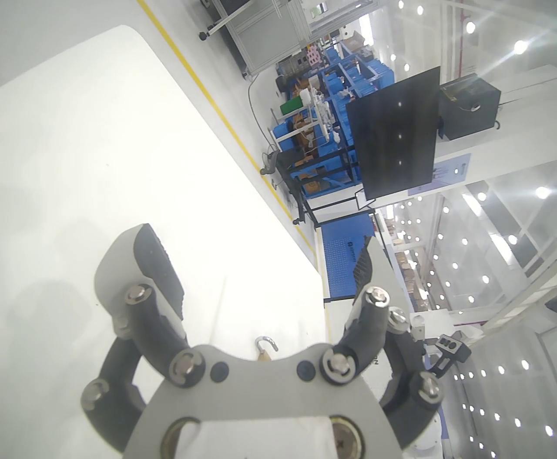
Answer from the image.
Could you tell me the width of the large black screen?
About 0.895 m.
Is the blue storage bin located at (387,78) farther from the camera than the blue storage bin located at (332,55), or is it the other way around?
The blue storage bin located at (332,55).
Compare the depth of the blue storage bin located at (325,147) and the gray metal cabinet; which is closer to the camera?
The gray metal cabinet.
